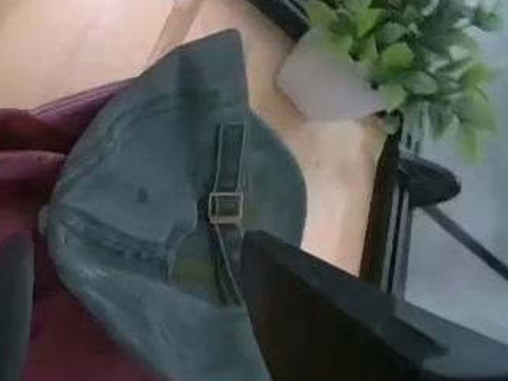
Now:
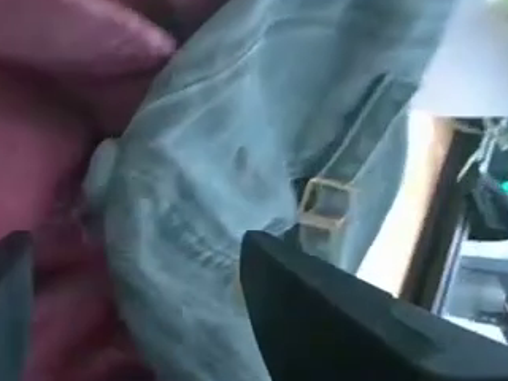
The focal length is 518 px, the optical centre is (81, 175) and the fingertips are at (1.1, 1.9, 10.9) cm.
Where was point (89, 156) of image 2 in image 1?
[38, 215]
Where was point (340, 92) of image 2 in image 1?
[203, 144]
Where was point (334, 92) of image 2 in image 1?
[199, 145]
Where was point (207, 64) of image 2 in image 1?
[80, 159]
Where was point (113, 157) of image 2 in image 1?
[47, 214]
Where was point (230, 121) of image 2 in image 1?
[118, 177]
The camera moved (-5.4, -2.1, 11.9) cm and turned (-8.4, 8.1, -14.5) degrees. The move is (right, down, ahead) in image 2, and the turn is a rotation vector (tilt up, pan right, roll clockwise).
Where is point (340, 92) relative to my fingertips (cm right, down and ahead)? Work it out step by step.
In image 1: (203, 144)
Lens distortion: small
Without the rotation = (203, 144) rotated by (8.4, -8.1, 14.5) degrees = (143, 91)
Parallax in x = 143 - 340 = -197 px
Pixels from centre = 143 - 81 = 62 px
Depth = (focal length × move right - pixels from centre × move ahead) / parallax = (518 × (-5.4) - 62 × 11.9) / (-197) = (-2797.2 - 737.8) / (-197) = -3535 / (-197) = 17.9 cm
Right of the camera = (x - centre x) × depth / focal length = (340 - 81) × 17.9 / 518 = 8.9 cm
Down from the camera = (y - centre y) × depth / focal length = (92 - 175) × 17.9 / 518 = -2.9 cm
From the fingertips = (right, down, depth) - fingertips = (8.9, -2.9, 17.9) - (1.1, 1.9, 10.9) = (7.8, -4.8, 7.0) cm
Is that point where the fingertips would close? no
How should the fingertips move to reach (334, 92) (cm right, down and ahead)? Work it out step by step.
In image 1: (199, 145)
Lens distortion: small
Without the rotation = (199, 145) rotated by (8.4, -8.1, 14.5) degrees = (139, 91)
Parallax in x = 139 - 334 = -195 px
Pixels from centre = 139 - 81 = 58 px
Depth = (focal length × move right - pixels from centre × move ahead) / parallax = (518 × (-5.4) - 58 × 11.9) / (-195) = (-2797.2 - 690.2) / (-195) = -3487.4 / (-195) = 17.9 cm
Right of the camera = (x - centre x) × depth / focal length = (334 - 81) × 17.9 / 518 = 8.7 cm
Down from the camera = (y - centre y) × depth / focal length = (92 - 175) × 17.9 / 518 = -2.9 cm
From the fingertips = (right, down, depth) - fingertips = (8.7, -2.9, 17.9) - (1.1, 1.9, 10.9) = (7.6, -4.8, 7.0) cm
Is that point where the fingertips would close? no
